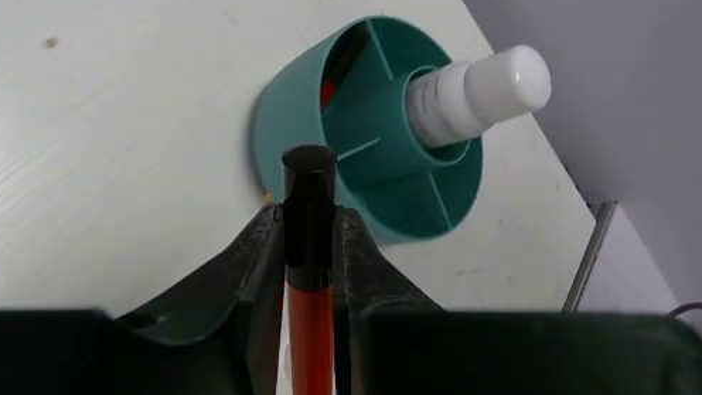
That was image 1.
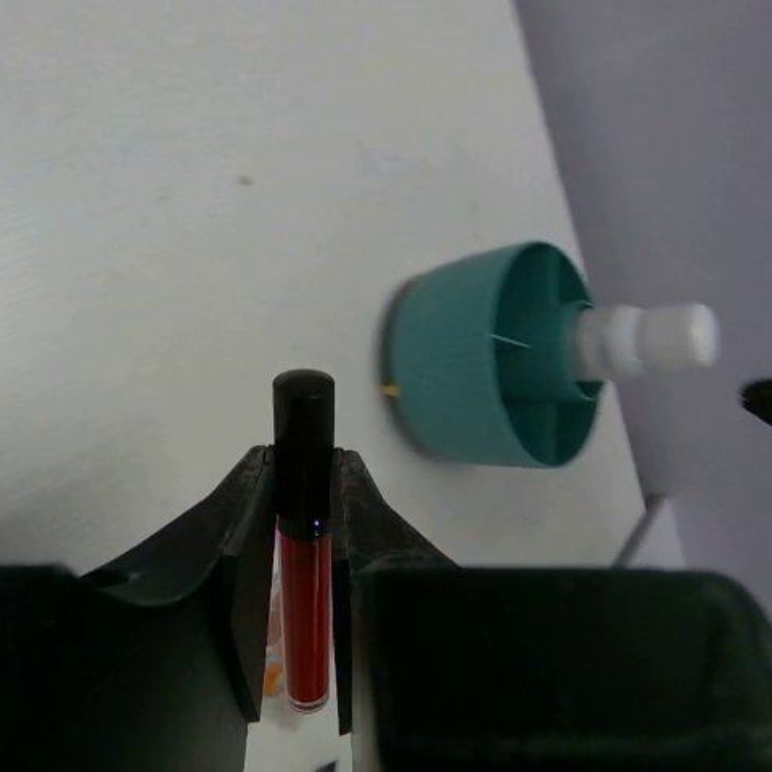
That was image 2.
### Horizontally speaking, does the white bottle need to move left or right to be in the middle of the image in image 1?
left

